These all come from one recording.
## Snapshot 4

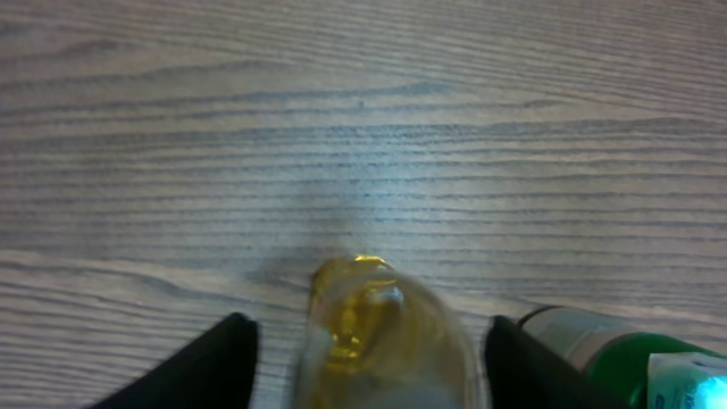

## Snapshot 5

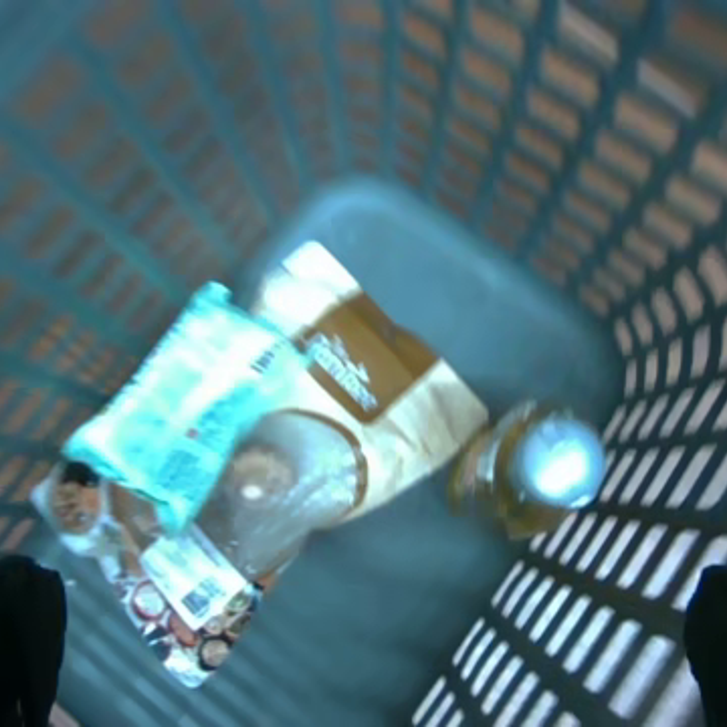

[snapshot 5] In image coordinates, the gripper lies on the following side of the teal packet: right.
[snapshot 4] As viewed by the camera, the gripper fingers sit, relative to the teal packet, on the left.
